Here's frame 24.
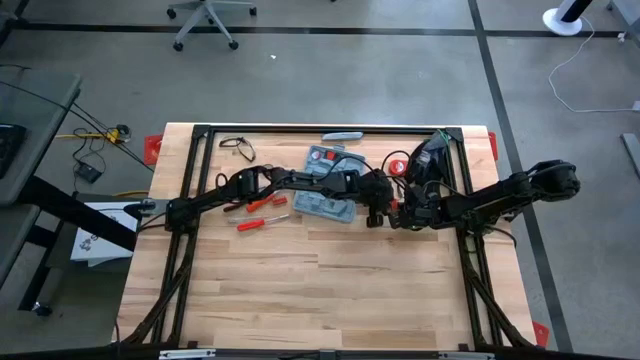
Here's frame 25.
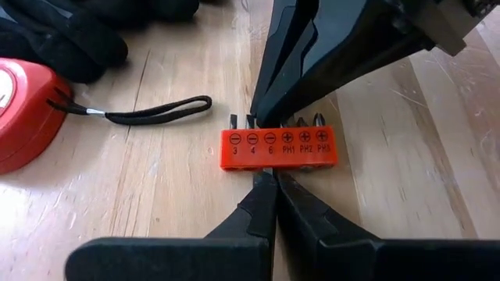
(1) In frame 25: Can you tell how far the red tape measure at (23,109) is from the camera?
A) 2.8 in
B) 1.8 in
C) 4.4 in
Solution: C) 4.4 in
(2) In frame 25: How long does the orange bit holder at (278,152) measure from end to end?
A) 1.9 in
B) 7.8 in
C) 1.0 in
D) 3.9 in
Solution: A) 1.9 in
